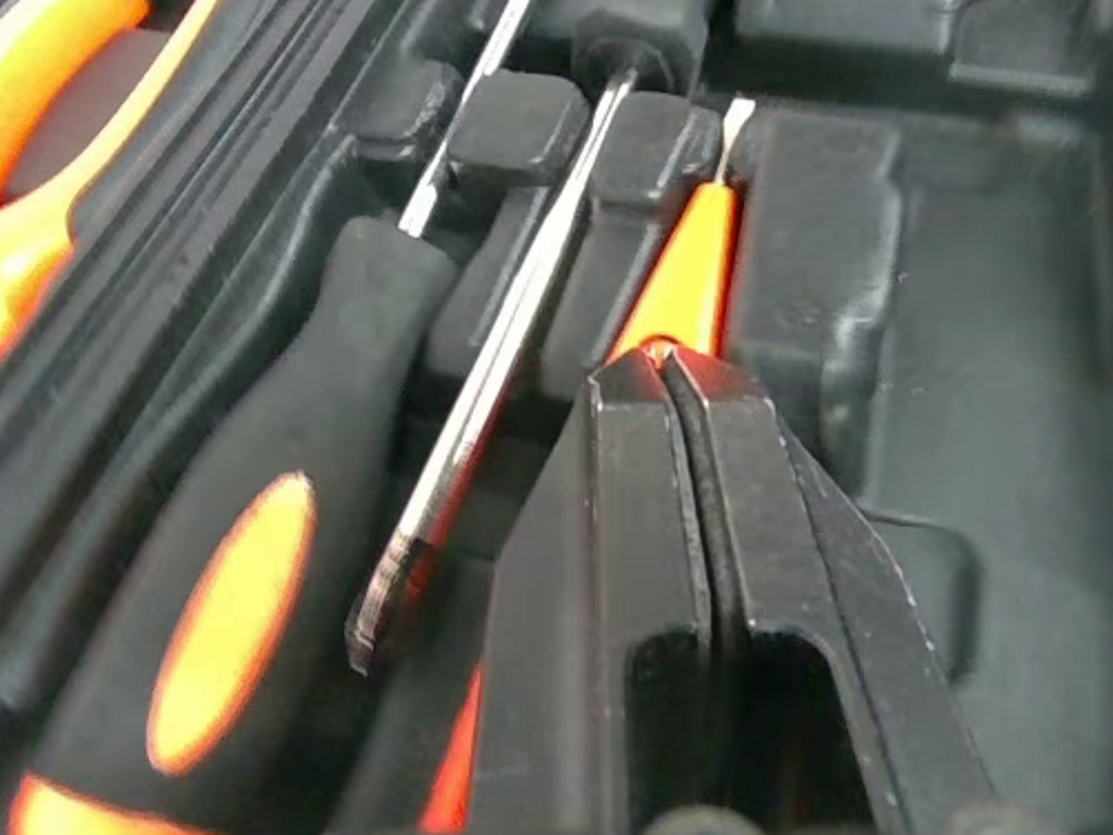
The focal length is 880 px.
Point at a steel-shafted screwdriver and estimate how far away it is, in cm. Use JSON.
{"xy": [176, 709], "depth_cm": 8.5}
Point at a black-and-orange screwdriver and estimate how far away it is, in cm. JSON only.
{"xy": [680, 309], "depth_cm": 10.6}
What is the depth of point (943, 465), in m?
0.106
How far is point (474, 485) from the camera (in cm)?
10.6
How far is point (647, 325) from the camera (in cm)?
10.6
